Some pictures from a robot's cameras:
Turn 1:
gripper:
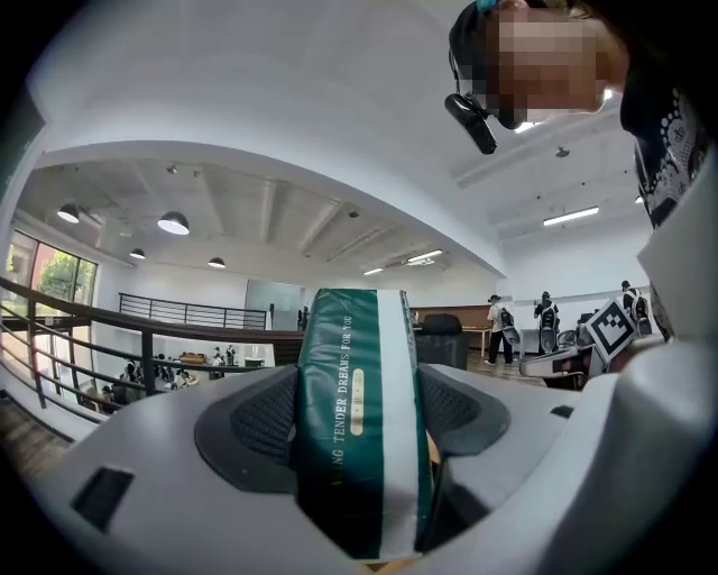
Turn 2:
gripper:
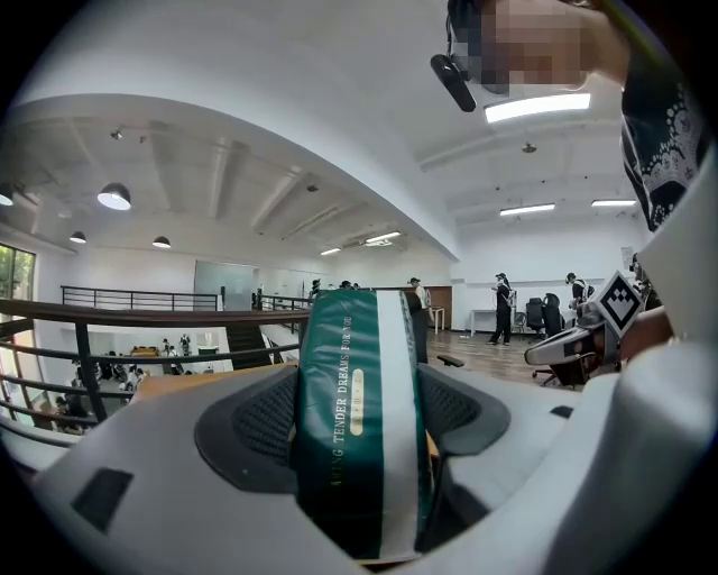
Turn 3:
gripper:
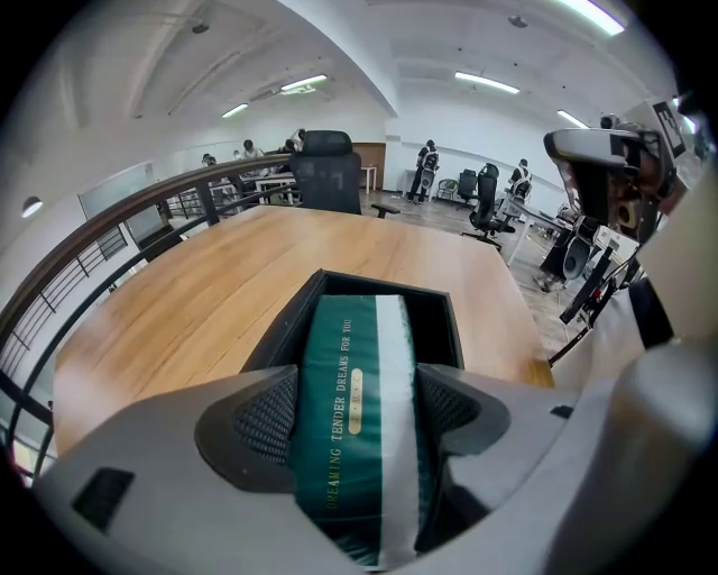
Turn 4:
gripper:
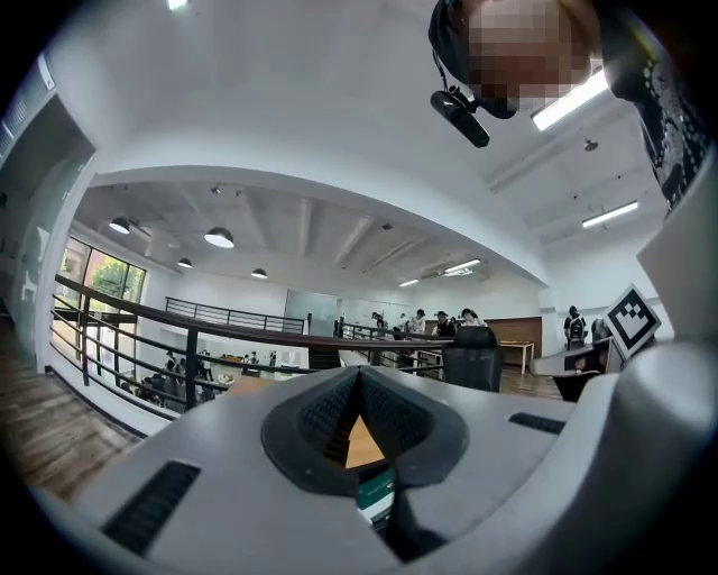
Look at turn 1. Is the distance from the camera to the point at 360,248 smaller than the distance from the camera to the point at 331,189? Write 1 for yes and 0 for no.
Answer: 0
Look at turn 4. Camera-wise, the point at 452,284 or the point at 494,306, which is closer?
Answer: The point at 494,306, by the look of it.
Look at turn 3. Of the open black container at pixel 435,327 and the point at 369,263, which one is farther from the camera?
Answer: The point at 369,263 is farther.
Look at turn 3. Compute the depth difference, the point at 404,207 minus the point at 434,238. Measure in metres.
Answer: Around 3.07 m deeper.
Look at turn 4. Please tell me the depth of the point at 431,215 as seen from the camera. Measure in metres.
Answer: It's roughly 1.57 m from the lens.
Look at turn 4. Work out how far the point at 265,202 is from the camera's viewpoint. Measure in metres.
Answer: Around 3.58 m.
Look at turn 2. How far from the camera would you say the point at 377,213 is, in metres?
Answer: Somewhere near 4.56 m.
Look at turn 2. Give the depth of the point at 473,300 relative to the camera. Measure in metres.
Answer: Somewhere near 4.26 m.
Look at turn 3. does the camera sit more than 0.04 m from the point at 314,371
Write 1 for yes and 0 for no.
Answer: 1
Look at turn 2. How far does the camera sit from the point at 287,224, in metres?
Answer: Roughly 5.37 m from the viewpoint.
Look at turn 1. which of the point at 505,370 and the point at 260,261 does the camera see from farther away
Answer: Farther: the point at 260,261
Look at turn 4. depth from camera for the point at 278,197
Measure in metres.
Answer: 3.43 m, roughly.
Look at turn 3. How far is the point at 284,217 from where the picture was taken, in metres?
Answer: I'd estimate 0.55 m.
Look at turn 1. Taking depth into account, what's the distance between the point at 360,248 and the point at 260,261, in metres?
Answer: 3.74 m or so.
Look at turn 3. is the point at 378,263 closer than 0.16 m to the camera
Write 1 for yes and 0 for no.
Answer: 0
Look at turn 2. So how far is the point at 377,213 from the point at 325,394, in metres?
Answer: Straight line: 4.97 m.
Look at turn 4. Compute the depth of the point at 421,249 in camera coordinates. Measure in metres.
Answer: 5.01 m, roughly.
